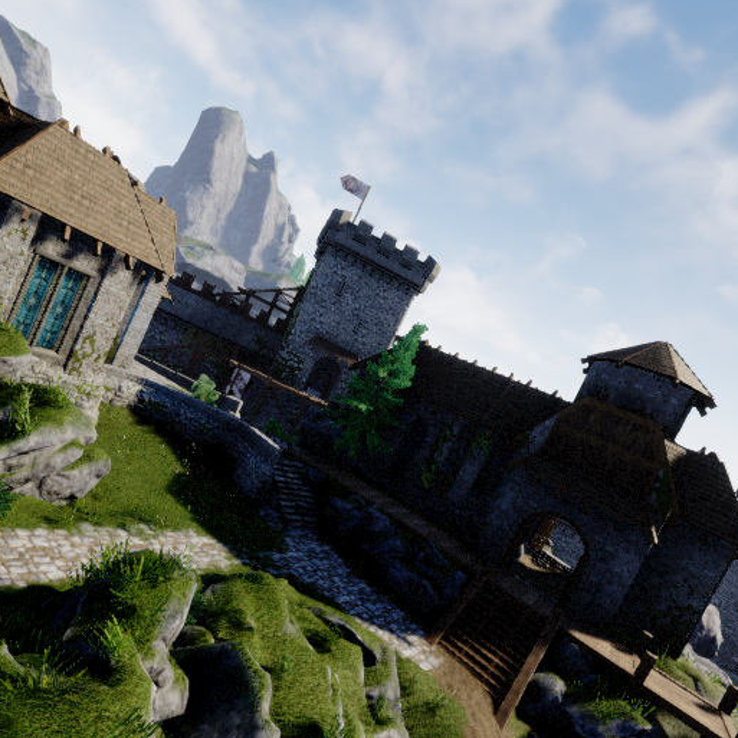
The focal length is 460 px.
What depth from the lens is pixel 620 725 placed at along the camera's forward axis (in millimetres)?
14660

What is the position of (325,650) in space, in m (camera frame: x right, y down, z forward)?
(-1.20, 7.71, 12.03)

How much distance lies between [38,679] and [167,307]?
41.4 metres

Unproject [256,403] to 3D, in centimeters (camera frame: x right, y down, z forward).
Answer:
(-1044, 325, 4164)

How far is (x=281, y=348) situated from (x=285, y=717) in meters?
37.5

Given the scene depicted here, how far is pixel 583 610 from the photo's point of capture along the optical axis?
19667 millimetres

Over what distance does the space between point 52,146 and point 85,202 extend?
80.7 inches

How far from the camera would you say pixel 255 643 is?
10360 millimetres

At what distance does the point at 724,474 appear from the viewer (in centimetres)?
2219

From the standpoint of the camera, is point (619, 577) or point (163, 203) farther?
point (163, 203)

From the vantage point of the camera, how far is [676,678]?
61.4ft

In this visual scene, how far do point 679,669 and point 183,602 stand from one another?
21256 mm

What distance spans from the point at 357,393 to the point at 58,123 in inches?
736

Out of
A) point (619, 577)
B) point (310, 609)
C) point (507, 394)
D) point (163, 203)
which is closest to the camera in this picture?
point (310, 609)

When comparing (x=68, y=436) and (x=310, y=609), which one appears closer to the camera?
(x=68, y=436)

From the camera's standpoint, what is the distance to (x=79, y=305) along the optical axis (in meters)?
18.2

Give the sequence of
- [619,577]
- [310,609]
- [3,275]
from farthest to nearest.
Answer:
1. [619,577]
2. [3,275]
3. [310,609]

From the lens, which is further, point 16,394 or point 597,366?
point 597,366

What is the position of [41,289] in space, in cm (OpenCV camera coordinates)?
(-1265, -302, 1717)

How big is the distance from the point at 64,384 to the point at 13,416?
7114 millimetres

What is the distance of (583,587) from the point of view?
19.7 metres

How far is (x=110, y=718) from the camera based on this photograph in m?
5.66

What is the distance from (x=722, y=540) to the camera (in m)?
20.6
